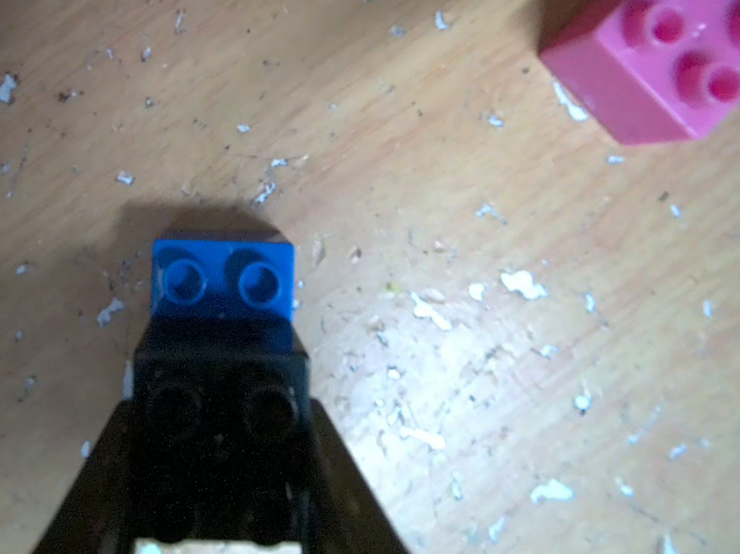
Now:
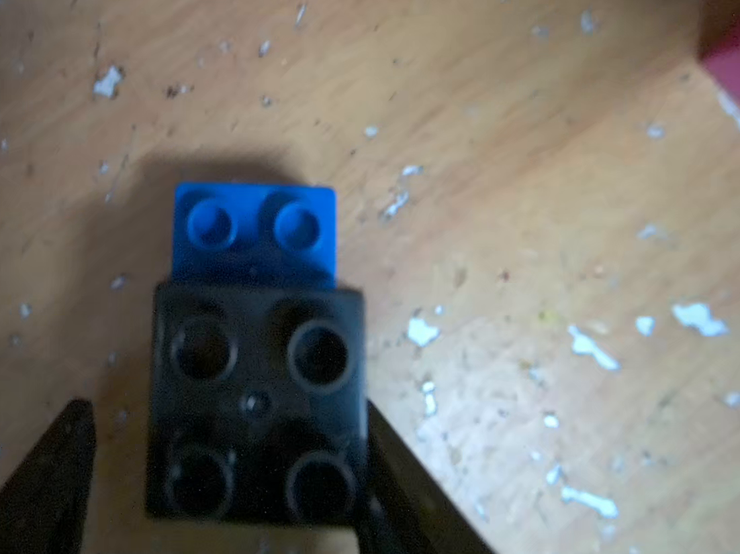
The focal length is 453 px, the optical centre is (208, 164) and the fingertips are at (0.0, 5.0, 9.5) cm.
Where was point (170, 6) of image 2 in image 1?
[59, 15]
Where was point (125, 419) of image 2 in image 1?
[34, 386]
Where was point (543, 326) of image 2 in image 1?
[390, 294]
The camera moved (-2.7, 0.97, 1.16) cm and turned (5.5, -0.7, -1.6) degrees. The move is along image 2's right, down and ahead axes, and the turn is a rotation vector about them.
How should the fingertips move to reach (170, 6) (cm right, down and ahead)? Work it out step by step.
Same point in image 1: (59, 15)
Lens distortion: small
Without the rotation = (59, 15) rotated by (-5.5, 0.7, 1.6) degrees = (72, 58)
Disparity in x = 72 - 170 = -98 px
Pixels from centre = 72 - 208 = -136 px
Depth = (focal length * move right - pixels from centre * move ahead) / disparity = (453 * (-2.7) - (-136) * 1.16) / (-98) = (-1223.1 - (-157.76)) / (-98) = -1065.34 / (-98) = 10.9 cm
Right of the camera ≈ -0.9 cm
Down from the camera ≈ -3.5 cm
From the fingertips = (right, down, depth) - fingertips = (-0.9, -3.5, 10.9) - (0.0, 5.0, 9.5) = (-0.9, -8.5, 1.4) cm
Is that point where the fingertips would close? no
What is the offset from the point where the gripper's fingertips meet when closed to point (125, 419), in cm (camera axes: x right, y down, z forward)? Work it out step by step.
Same point in image 1: (34, 386)
Lens distortion: small
Without the rotation = (34, 386) rotated by (-5.5, 0.7, 1.6) degrees = (24, 436)
Disparity in x = 24 - 125 = -101 px
Pixels from centre = 24 - 208 = -184 px
Depth = (focal length * move right - pixels from centre * move ahead) / disparity = (453 * (-2.7) - (-184) * 1.16) / (-101) = (-1223.1 - (-213.44)) / (-101) = -1009.66 / (-101) = 10.0 cm
Right of the camera ≈ -1.8 cm
Down from the camera ≈ 5.3 cm
From the fingertips = (right, down, depth) - fingertips = (-1.8, 5.3, 10.0) - (0.0, 5.0, 9.5) = (-1.8, 0.3, 0.5) cm
Is that point where the fingertips would close? yes
